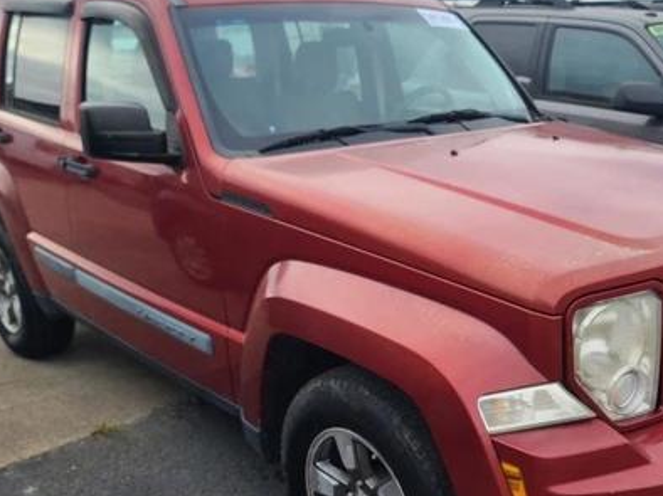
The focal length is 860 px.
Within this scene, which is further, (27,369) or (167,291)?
(27,369)

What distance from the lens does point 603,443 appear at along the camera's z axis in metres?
2.01

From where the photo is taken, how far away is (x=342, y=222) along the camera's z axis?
249 cm

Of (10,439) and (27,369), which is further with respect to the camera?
(27,369)

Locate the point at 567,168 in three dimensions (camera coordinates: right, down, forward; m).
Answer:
(0.78, -0.26, 2.82)

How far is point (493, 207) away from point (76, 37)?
2.31m

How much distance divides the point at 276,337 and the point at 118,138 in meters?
0.92

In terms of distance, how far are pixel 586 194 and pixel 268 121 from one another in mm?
1206

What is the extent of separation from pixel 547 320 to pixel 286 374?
43.2 inches

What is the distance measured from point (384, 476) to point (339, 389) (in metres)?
0.29

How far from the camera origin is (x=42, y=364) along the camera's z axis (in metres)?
5.07

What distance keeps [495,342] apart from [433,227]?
39 cm

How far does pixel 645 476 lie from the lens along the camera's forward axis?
1993 mm

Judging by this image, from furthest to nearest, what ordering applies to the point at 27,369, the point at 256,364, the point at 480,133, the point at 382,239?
the point at 27,369, the point at 480,133, the point at 256,364, the point at 382,239

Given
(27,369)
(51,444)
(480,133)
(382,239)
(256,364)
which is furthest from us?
(27,369)

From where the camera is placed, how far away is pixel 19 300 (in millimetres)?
4883

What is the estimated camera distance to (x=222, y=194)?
2.93 metres

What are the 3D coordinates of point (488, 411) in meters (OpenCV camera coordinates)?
(0.37, 0.39, 2.01)

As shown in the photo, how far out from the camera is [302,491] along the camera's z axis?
8.96 ft

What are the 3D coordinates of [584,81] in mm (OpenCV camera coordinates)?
(1701, -1117, 5766)

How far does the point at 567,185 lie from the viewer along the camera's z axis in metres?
2.63

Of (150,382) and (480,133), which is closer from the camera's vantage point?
(480,133)

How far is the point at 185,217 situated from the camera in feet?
10.3
